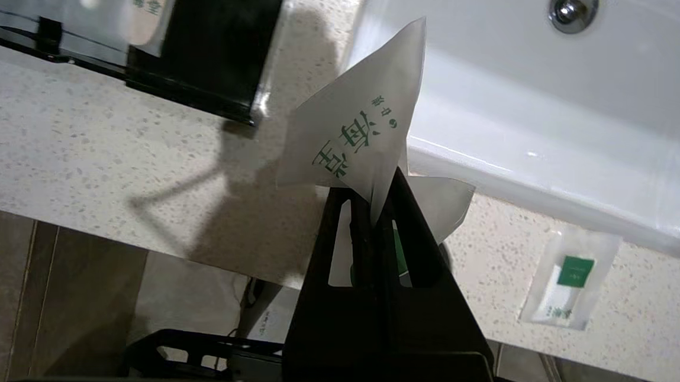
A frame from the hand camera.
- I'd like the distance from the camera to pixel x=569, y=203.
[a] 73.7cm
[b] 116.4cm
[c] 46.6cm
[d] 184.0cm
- c
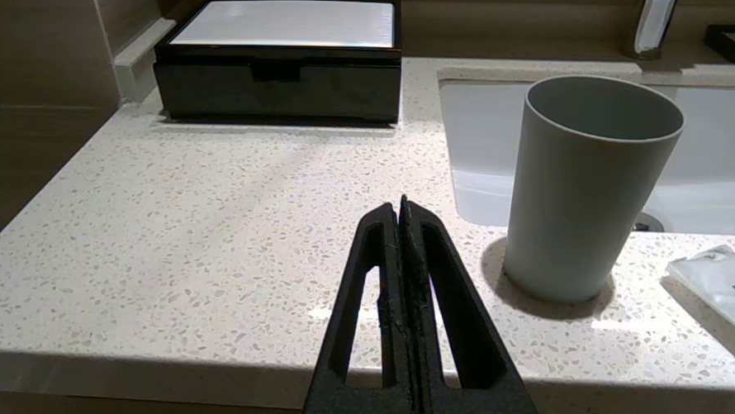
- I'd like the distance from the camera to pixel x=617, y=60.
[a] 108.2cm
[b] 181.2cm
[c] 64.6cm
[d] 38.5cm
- c
